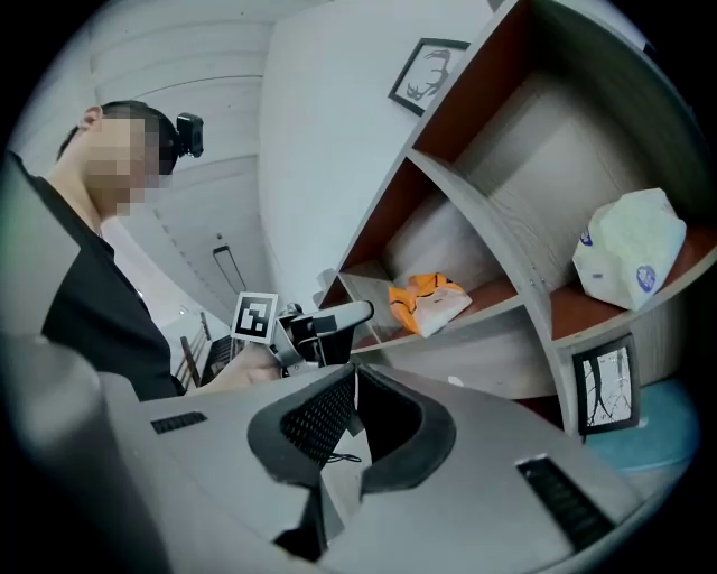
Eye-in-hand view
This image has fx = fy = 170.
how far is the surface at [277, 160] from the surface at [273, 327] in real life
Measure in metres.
~1.141 metres

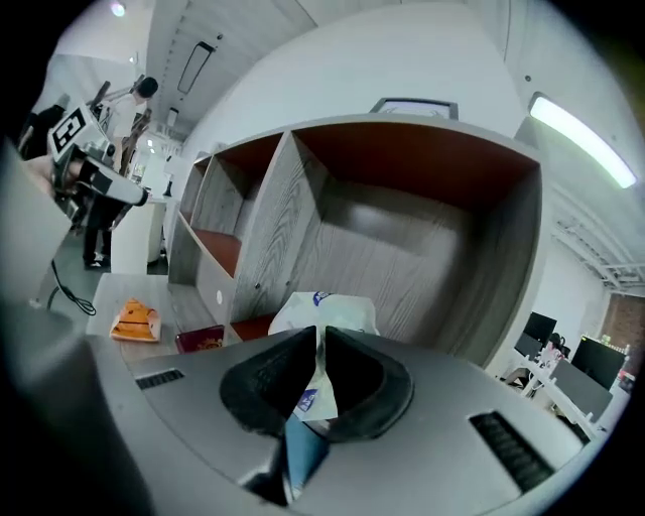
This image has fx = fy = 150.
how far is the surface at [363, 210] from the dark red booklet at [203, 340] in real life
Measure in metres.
~0.533 metres

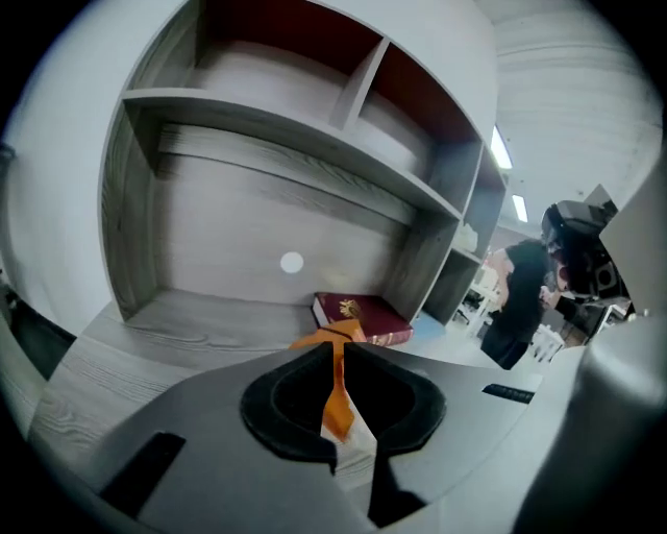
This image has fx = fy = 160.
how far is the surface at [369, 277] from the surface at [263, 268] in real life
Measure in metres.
~0.277 metres

